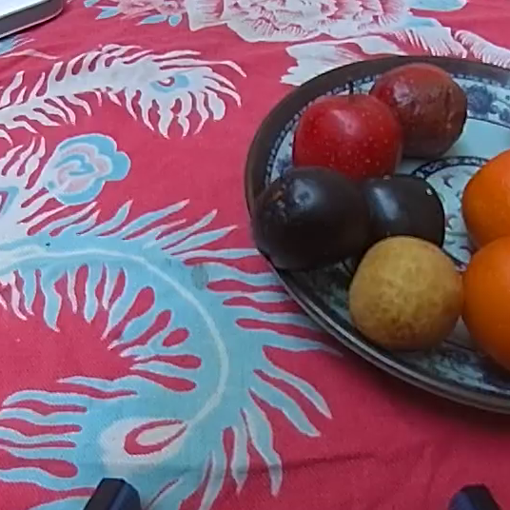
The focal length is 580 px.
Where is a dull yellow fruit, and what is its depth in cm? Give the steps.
Pixel: (407, 286)
Endpoints: (405, 236), (405, 349)
Size in the image = 349 - 236 = 113 px
Real size ≈ 2.5 cm
Distance from the camera = focal length × real size / size in the image = 580 × 2.5 / 113 = 12.8 cm
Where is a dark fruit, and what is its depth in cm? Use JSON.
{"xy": [428, 102], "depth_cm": 16.0}
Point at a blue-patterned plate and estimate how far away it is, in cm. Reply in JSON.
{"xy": [455, 367], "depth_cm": 13.6}
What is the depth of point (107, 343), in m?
0.15
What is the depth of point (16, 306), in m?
0.15
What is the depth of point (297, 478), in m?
0.13
